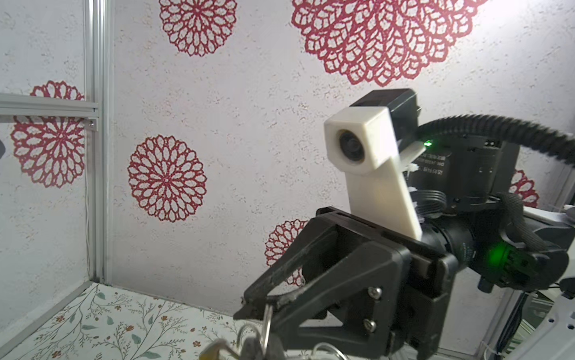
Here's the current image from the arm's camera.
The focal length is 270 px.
camera depth of pixel column 396, row 339	16.7 centimetres
pixel column 293, row 217 camera distance	65.6 centimetres
closest between pixel column 382, row 220 and pixel column 91, row 118	pixel column 382, row 220
3D distance between pixel column 362, row 137 and pixel column 91, row 118	65.8 centimetres
camera distance pixel column 379, row 12 minus pixel column 362, row 137	41.9 centimetres
pixel column 519, row 252 distance to camera	22.3 centimetres
real distance pixel column 382, row 220 to pixel column 396, row 339	6.9 centimetres
